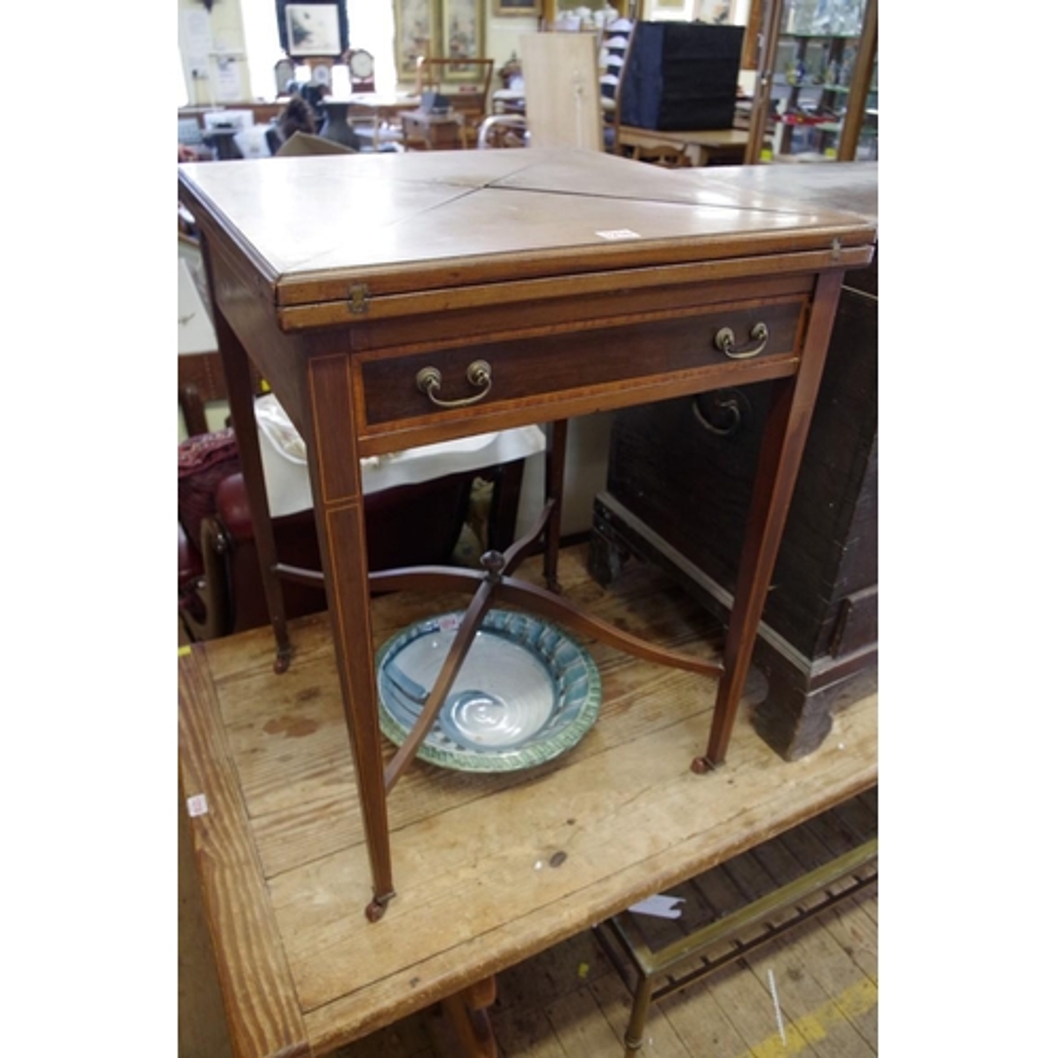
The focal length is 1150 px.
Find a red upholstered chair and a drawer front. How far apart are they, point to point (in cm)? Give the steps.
Red upholstered chair: at (297, 540), depth: about 180.5 cm
Drawer front: at (576, 362), depth: about 118.5 cm
Gap across the image: about 45.3 cm
Depth gap = 180.5 - 118.5 = 62.0 cm
Total distance = sqrt(gap across the image^2 + depth gap^2) = sqrt(45.3^2 + 62.0^2) = 76.8 cm
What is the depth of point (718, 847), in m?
1.484
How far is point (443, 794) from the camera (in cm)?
152.5
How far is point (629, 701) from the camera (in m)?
1.681
